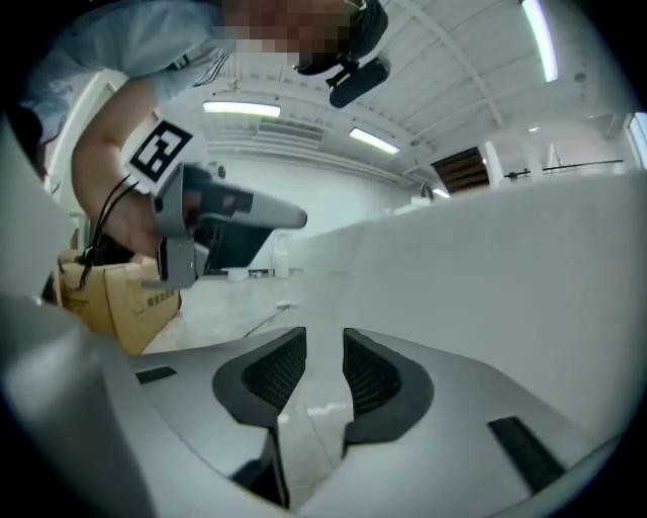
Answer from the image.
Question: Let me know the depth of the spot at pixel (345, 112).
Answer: 2.02 m

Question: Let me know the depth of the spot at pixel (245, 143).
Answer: 2.35 m

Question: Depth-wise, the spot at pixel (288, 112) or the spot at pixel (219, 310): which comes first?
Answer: The spot at pixel (219, 310)

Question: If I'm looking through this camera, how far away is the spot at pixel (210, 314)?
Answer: 1.05 m

